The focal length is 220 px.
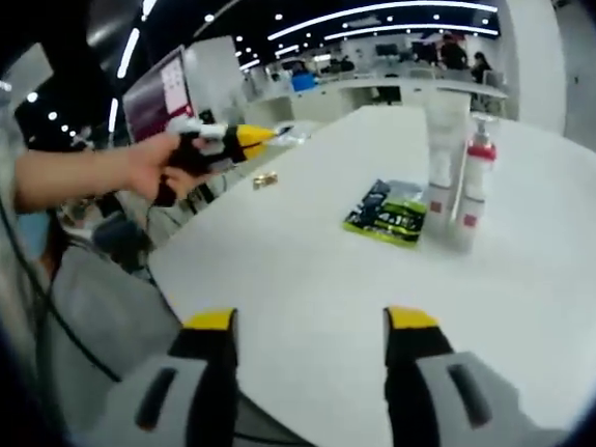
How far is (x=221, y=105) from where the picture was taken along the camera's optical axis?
357.1 centimetres

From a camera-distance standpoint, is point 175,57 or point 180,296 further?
point 175,57

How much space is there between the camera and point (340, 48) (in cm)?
392.8

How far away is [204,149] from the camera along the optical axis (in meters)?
0.255

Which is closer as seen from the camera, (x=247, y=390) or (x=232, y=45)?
(x=247, y=390)

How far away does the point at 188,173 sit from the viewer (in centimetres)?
26.5

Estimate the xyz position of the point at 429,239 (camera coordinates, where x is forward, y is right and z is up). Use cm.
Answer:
(25.4, 17.6, -2.3)

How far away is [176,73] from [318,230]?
0.562 meters

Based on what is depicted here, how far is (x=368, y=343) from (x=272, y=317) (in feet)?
0.365

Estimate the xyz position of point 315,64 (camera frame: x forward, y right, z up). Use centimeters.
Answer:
(436.8, 38.1, 396.5)

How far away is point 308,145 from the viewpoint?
2.146 feet

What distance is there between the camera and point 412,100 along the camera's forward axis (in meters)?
1.732

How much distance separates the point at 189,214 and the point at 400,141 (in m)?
1.877

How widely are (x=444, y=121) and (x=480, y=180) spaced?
7.9 cm

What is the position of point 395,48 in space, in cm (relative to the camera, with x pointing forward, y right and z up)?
(326.4, 210.1, 388.2)

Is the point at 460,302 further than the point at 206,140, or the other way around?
the point at 206,140

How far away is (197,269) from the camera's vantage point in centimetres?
33.2

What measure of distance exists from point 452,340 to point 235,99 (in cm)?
454.7

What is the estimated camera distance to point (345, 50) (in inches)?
154.23

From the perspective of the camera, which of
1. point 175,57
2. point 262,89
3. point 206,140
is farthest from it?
point 262,89

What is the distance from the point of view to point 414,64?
7.137 ft

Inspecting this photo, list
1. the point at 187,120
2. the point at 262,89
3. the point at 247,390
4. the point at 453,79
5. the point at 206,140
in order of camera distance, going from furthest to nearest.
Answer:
the point at 262,89 → the point at 453,79 → the point at 187,120 → the point at 206,140 → the point at 247,390

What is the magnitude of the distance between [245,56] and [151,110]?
5199mm
